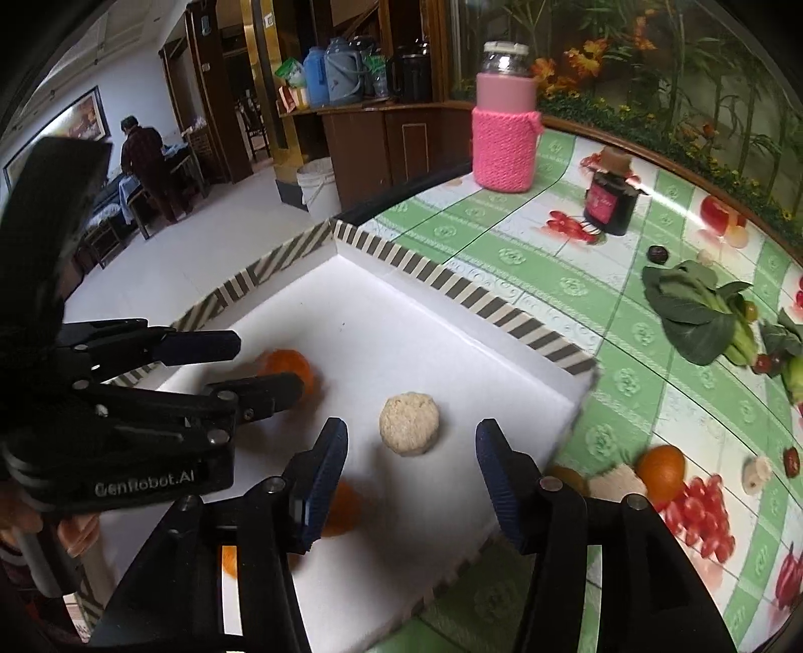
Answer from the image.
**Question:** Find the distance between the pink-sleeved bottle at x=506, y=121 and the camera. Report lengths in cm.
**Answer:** about 24.9 centimeters

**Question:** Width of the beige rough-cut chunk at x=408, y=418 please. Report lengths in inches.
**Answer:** about 1.1 inches

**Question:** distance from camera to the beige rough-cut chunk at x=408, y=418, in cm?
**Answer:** about 13.8 centimeters

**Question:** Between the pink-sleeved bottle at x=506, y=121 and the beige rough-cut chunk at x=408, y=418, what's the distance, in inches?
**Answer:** about 12.1 inches

